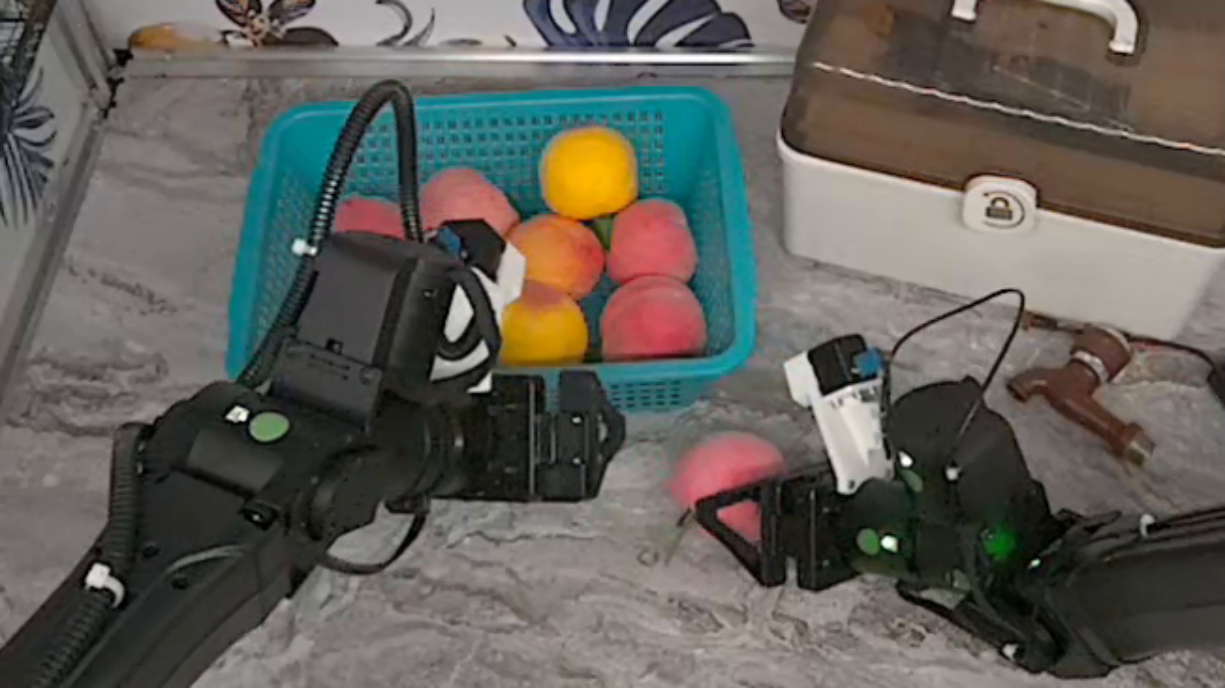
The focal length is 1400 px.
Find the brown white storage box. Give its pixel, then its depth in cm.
(1068, 128), 91.3 cm
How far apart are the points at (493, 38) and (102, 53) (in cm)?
34.3
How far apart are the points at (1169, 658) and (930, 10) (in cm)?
45.8
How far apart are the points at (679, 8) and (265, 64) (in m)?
0.385
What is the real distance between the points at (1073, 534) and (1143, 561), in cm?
10.4
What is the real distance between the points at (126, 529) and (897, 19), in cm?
66.2
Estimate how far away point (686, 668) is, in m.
0.901
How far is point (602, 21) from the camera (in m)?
1.260
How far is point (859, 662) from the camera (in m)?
0.902
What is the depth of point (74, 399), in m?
1.028
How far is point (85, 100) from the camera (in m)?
1.265
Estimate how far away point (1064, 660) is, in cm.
72.3
